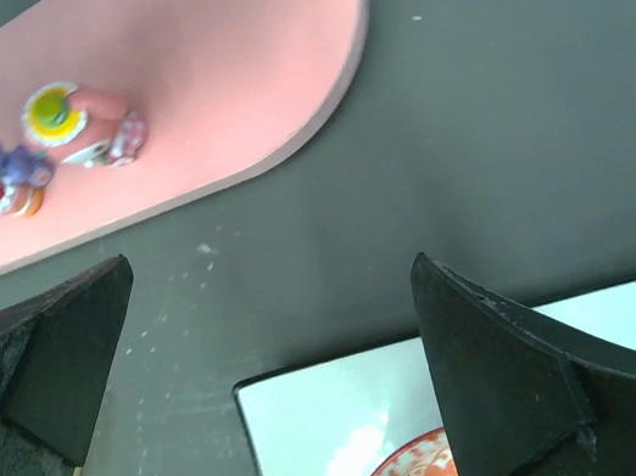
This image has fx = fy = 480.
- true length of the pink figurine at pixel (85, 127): 6.3 cm
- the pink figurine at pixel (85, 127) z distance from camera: 23.0 cm
